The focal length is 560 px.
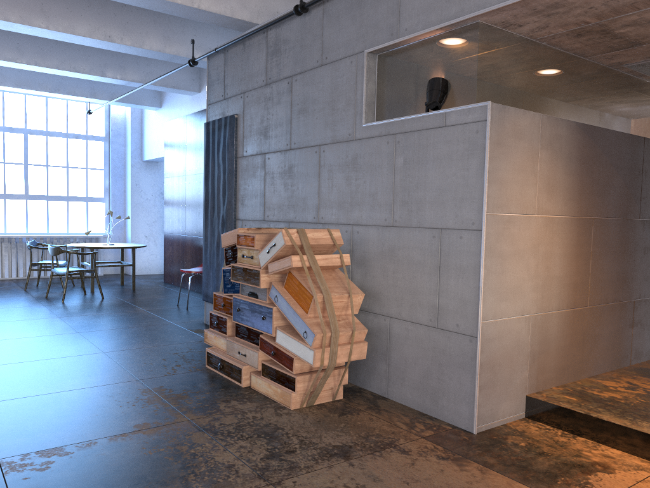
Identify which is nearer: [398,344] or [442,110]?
[442,110]

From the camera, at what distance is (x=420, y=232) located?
4046 mm

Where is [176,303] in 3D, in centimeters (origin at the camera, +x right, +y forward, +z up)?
(-266, 866, -72)

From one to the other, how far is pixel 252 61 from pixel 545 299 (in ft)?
12.9

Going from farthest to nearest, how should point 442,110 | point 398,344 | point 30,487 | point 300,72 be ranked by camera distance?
point 300,72, point 398,344, point 442,110, point 30,487

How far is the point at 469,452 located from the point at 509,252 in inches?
51.8

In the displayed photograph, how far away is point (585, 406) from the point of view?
12.4 feet

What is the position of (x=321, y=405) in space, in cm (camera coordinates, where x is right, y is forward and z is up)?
(-20, 416, -110)

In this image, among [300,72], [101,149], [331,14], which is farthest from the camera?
[101,149]

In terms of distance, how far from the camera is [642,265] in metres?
4.93

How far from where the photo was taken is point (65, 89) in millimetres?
10187

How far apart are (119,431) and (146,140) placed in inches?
379

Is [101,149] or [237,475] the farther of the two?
[101,149]

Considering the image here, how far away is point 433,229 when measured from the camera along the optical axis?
395 cm

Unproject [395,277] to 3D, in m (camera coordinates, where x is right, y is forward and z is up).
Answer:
(0.35, 4.27, -0.16)

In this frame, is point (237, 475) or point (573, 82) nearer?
point (237, 475)

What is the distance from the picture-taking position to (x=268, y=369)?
4339mm

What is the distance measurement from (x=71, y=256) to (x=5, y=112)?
308 cm

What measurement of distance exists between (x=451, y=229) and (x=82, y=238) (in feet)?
33.4

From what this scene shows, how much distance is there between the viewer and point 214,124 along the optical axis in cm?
673

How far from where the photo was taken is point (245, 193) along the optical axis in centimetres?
619

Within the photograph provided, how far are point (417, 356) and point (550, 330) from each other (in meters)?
1.01

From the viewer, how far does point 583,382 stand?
14.3ft
